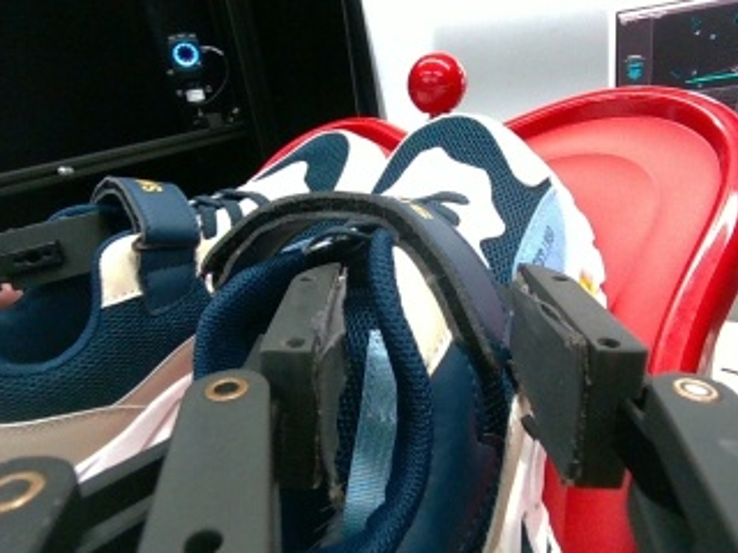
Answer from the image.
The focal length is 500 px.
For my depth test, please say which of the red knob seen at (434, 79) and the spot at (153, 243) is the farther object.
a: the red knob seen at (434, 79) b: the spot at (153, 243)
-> a
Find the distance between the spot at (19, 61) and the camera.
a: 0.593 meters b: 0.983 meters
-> b
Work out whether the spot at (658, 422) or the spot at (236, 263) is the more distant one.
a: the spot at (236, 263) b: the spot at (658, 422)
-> a
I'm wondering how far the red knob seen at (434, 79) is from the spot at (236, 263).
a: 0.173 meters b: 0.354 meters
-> a
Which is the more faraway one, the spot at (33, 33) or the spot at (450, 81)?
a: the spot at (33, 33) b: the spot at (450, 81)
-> a
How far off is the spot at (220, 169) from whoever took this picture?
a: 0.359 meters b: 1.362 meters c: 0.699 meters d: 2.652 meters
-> b
